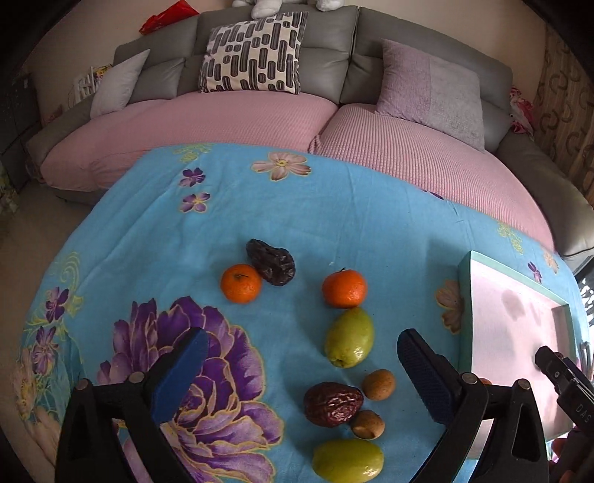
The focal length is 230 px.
The depth at the dark dried date near (271, 262) is 196 mm.
Measured from the camera, the farther of the box near (464, 282) and the green fruit near (349, 337) is the box.
The estimated distance from the box near (464, 282) to the spot at (291, 298) is 198 mm.
The segment joining the spot at (479, 259) and the red date near (333, 404) has a length of 242 mm.
From the viewpoint of this photo, the red date near (333, 404) is 134 mm away.
